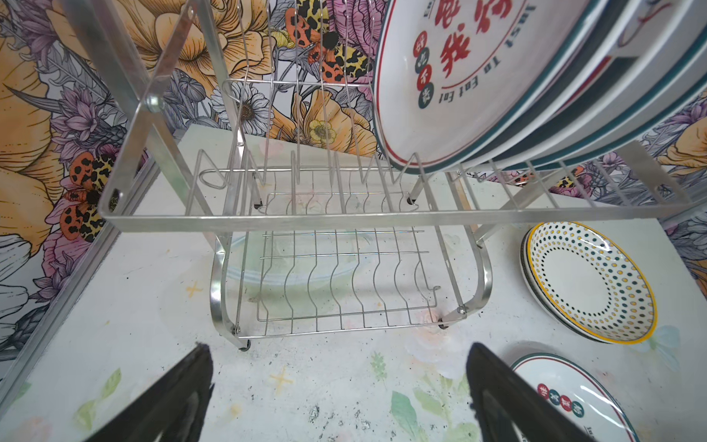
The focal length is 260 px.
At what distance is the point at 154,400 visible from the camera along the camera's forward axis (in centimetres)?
6.7

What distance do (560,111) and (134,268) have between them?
1.762 feet

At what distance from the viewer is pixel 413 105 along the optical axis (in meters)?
0.214

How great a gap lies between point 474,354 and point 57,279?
1.958ft

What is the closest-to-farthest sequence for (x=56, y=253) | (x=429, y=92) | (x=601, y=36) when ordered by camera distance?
(x=601, y=36), (x=429, y=92), (x=56, y=253)

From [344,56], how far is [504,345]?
515 millimetres

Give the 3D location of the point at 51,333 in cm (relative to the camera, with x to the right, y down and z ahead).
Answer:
(-41.3, 14.4, 33.7)

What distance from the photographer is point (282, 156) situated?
1.829ft

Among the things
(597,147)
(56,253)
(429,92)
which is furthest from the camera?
(56,253)

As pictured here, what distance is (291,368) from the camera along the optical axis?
368 millimetres

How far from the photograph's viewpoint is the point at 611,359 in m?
0.455

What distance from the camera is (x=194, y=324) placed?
1.223ft

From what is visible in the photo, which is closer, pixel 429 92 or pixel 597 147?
pixel 597 147

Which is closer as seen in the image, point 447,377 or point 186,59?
point 447,377

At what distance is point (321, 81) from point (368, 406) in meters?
0.490

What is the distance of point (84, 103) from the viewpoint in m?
0.390

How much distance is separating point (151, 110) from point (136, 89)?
0.037 feet

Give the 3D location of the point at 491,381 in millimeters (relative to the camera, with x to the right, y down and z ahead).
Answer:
(44, 48, 86)

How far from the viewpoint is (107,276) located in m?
0.382

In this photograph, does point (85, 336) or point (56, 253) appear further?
point (56, 253)

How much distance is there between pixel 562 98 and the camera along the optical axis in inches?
4.80

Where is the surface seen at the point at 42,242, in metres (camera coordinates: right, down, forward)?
(-0.462, 0.029, 0.363)

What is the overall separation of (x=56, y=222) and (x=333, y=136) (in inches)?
19.15
